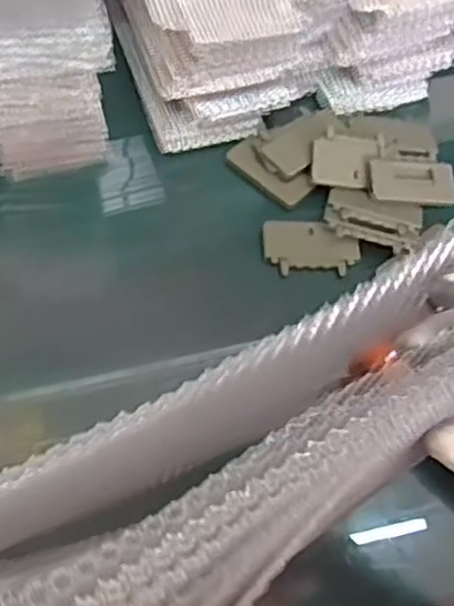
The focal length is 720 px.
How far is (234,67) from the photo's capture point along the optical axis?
66.6 centimetres

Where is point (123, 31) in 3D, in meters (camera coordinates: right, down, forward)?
(-0.111, -0.274, 0.781)

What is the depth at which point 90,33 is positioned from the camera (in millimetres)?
577

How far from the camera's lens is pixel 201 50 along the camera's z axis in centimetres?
63.7

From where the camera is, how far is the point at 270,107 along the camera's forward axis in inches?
28.71

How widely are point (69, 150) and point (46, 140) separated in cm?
2.3

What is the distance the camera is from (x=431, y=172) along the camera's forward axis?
0.732 m

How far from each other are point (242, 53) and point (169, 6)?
0.072m

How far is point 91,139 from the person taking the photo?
27.25 inches

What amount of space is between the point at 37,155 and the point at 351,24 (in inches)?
12.35

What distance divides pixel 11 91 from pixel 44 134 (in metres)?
0.084

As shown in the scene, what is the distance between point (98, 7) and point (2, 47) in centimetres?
9.0

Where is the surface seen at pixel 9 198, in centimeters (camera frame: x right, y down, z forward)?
(-22.4, -10.5, 73.5)

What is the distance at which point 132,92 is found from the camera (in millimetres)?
776

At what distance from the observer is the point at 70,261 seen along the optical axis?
2.481 feet

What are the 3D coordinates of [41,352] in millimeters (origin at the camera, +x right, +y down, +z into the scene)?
(-203, 54, 763)

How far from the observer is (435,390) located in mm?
308
